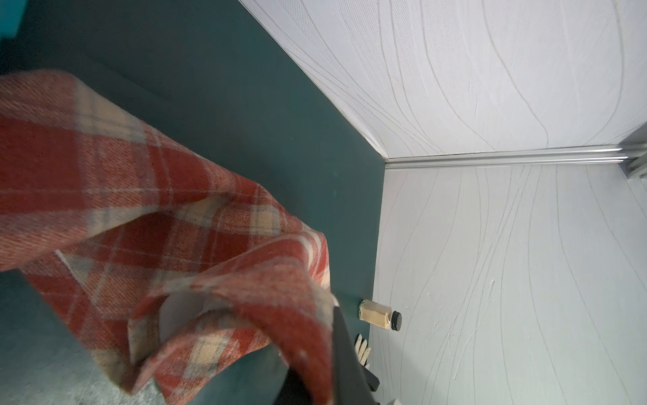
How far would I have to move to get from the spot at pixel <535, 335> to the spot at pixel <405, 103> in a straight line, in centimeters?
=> Best guess: 57.7 cm.
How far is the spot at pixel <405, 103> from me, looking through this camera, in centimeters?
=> Roughly 48.1 cm from the viewpoint.
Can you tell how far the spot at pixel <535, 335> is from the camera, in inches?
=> The spot at pixel <535, 335> sits about 20.5 in away.
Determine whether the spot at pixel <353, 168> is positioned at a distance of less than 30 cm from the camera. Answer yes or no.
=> No
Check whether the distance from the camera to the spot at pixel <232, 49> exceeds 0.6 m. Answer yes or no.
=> No
